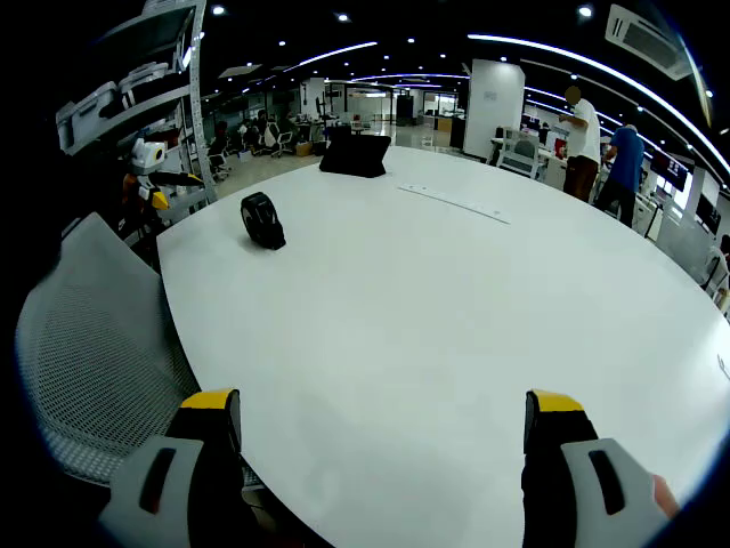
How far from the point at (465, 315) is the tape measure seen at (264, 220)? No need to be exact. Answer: about 334 mm
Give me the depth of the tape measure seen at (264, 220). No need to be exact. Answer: about 360 mm
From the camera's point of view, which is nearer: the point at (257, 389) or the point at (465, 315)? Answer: the point at (257, 389)
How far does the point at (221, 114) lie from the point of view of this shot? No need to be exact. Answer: about 4106 mm
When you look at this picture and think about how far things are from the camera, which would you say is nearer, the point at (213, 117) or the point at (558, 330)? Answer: the point at (558, 330)
